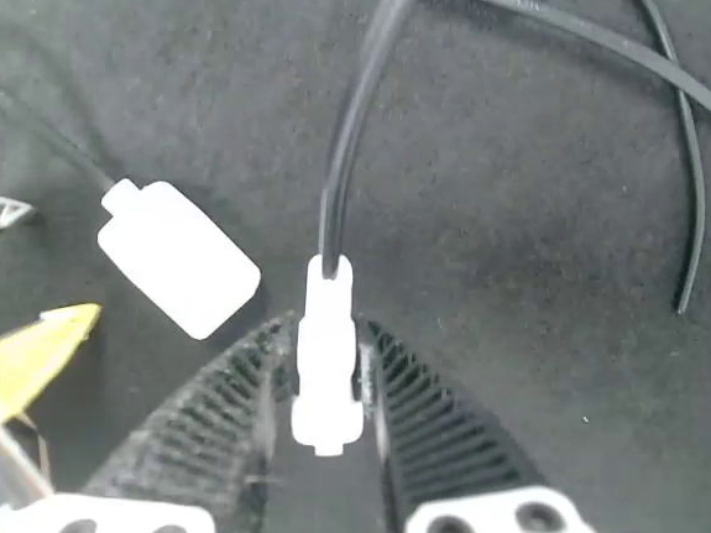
Input: Is the point at (370, 372) nearer the camera than the point at (544, 412) is?
[1] Yes
[2] No
Output: [1]
Input: Where along the depth axis is the point at (156, 360), counting from the camera?
[1] 150 mm
[2] 219 mm
[3] 321 mm
[4] 470 mm
Output: [2]
Input: From where this photo was taken, how far away is the point at (602, 240)?
[1] 33 mm
[2] 109 mm
[3] 197 mm
[4] 60 mm
Output: [3]
Input: How far does the point at (705, 355) lie from the point of view of this shot?
[1] 331 mm
[2] 205 mm
Output: [2]
Input: Please give distance of the point at (699, 262) from the point at (705, 355).
[1] 16 mm
[2] 7 mm
[3] 35 mm
Output: [3]
